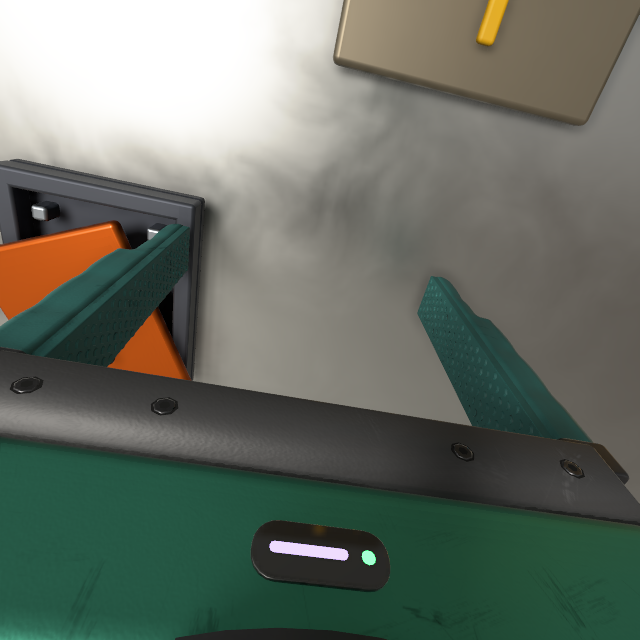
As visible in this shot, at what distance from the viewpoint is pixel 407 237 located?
225mm

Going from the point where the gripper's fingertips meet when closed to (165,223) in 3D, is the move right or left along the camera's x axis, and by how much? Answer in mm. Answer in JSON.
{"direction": "left", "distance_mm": 81}

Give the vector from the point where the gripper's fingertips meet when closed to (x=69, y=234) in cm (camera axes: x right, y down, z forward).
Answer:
(-12.2, -1.8, -1.3)

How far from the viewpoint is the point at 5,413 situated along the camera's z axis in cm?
6.2

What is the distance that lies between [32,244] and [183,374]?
4.11 inches

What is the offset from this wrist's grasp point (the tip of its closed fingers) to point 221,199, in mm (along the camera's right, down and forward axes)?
(-50, -42, 8)

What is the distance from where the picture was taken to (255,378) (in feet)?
0.90

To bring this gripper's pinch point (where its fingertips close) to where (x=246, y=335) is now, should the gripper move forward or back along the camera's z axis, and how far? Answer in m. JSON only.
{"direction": "forward", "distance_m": 0.050}

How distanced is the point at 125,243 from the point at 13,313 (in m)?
0.08

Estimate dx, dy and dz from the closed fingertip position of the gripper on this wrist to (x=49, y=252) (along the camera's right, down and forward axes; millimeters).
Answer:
(-135, -9, -9)

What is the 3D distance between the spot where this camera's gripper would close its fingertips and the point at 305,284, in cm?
3.3

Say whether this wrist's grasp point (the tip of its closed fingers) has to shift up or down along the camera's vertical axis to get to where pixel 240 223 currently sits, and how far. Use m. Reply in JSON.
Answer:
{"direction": "up", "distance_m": 0.030}

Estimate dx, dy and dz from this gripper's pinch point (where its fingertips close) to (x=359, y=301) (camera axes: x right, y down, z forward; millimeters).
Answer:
(31, 14, 39)

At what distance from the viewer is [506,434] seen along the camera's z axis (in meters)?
0.08

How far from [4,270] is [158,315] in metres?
0.08

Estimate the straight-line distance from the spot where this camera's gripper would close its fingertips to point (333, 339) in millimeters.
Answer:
67

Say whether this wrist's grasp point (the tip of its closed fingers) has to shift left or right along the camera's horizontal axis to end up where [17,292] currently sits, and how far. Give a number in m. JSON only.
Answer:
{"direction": "left", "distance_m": 0.160}

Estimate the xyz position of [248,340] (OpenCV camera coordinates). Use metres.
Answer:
(-0.049, 0.014, 0.259)

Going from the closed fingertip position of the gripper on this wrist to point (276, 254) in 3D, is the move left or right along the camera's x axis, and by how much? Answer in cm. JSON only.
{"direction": "left", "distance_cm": 2.1}

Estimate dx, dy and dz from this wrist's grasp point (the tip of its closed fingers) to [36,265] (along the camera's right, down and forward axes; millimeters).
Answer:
(-144, -3, -6)
